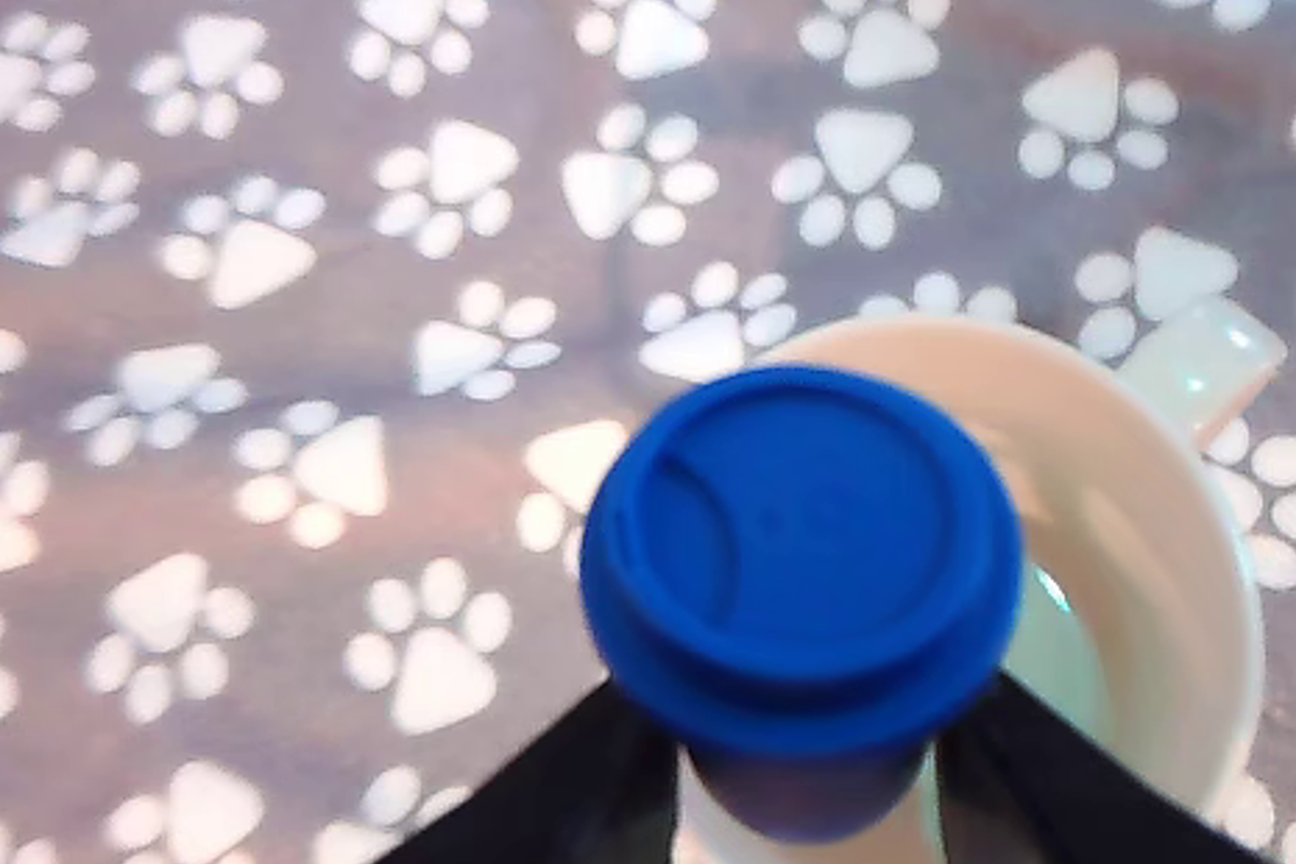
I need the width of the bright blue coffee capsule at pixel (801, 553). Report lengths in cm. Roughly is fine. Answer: 3 centimetres
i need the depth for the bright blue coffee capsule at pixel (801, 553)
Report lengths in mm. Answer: 89 millimetres
